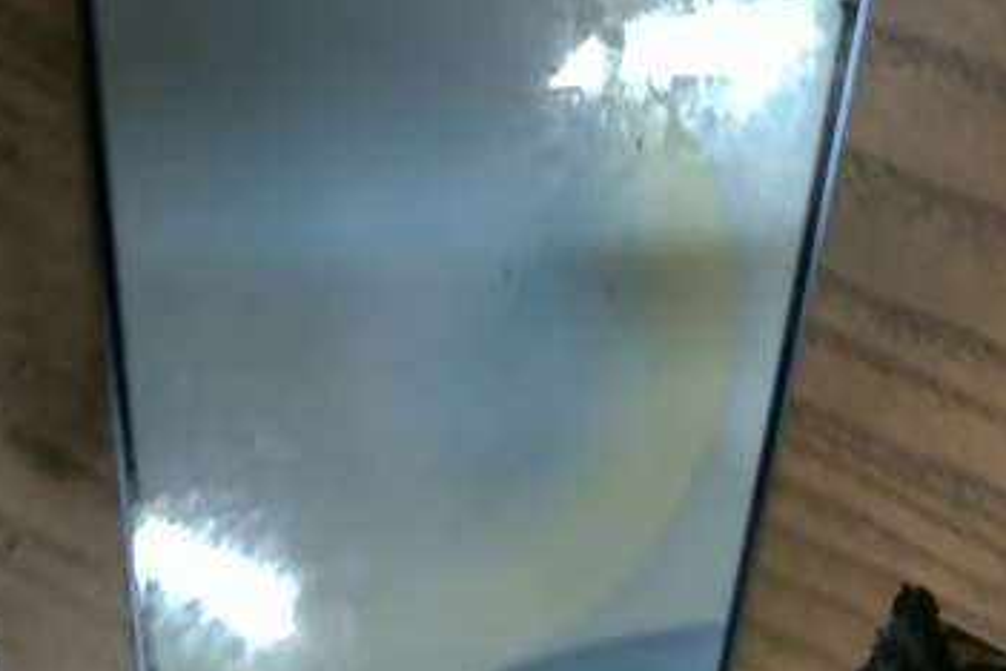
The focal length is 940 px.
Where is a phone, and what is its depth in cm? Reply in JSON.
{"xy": [474, 30], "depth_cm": 9.0}
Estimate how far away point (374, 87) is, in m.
0.091
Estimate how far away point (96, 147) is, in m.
0.094
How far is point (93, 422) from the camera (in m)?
0.111
